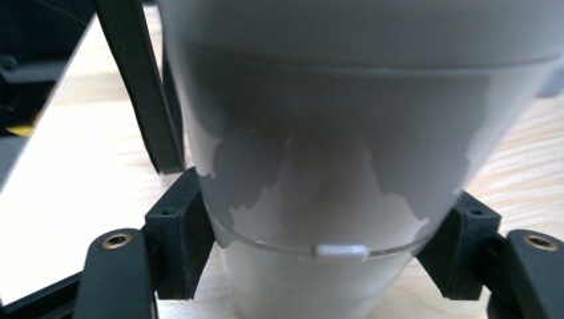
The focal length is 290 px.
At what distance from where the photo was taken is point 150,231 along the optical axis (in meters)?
0.070

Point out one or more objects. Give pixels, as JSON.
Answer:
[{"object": "upright cup", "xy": [333, 153]}]
